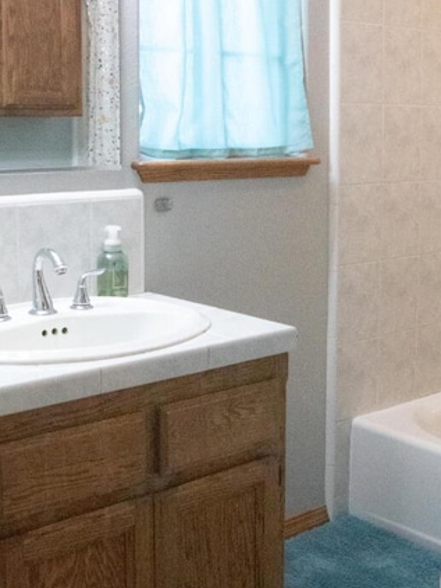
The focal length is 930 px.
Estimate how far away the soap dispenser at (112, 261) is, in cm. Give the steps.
Edge pixels: (112, 225), (112, 297)
Actual size ~ 17.8 cm
Size in the image = 297 - 225 = 72 px
Depth = focal length * actual size / size in the image = 930 * 17.8 / 72 = 229.9 cm
